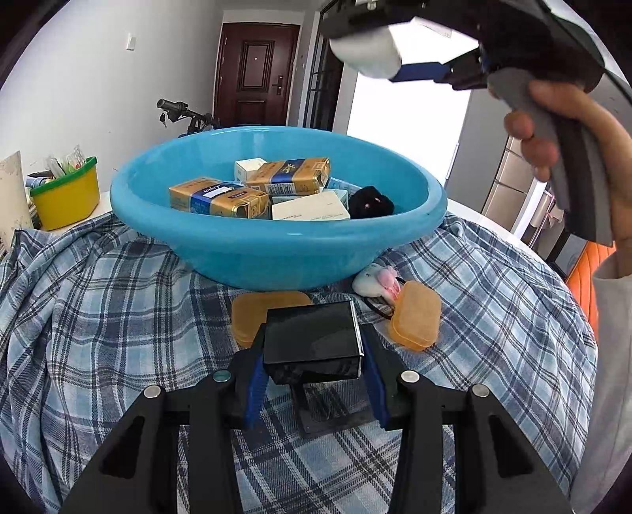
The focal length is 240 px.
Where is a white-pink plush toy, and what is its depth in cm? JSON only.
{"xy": [375, 281], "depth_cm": 20.8}
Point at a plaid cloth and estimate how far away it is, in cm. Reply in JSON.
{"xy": [119, 316], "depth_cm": 15.7}
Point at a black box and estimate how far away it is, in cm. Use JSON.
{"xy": [311, 335], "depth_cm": 10.0}
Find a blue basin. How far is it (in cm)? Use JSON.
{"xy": [271, 253], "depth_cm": 11.0}
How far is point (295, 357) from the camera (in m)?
0.092
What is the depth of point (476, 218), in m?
0.475
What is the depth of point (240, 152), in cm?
33.9
